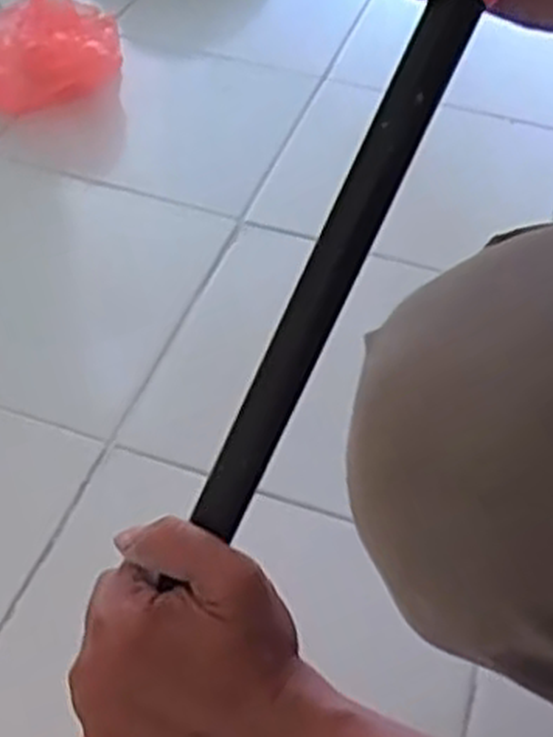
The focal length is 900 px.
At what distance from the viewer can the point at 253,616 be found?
375mm

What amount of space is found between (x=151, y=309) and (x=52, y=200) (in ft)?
0.557

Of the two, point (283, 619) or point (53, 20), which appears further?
point (53, 20)

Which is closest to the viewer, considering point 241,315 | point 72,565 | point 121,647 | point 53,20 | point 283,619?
point 121,647

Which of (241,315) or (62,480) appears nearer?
(62,480)

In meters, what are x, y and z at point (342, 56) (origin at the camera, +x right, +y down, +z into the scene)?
(0.082, -0.393, 1.104)

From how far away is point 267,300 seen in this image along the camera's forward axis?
0.828 m

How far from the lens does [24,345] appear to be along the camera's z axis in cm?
80.7

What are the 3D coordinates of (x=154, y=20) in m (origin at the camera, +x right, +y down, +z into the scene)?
(-0.170, -0.482, 1.207)

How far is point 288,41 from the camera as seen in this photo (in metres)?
1.399

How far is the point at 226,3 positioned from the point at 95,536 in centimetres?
91.6

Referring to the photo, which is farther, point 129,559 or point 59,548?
point 59,548

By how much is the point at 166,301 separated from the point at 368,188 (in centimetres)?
51.6

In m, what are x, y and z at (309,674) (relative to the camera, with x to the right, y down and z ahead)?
(0.014, 0.129, 0.390)

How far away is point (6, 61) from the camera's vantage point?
0.951 meters

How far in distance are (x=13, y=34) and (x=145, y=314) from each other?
1.217ft

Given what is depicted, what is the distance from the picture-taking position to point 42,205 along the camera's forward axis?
0.895m

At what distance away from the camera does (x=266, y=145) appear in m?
1.413

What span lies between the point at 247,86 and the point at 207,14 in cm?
13.2

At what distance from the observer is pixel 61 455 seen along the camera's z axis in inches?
27.81

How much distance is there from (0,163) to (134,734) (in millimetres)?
694

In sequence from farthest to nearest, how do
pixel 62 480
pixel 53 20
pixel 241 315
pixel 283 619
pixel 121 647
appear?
1. pixel 53 20
2. pixel 241 315
3. pixel 62 480
4. pixel 283 619
5. pixel 121 647

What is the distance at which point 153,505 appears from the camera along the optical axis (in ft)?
2.197
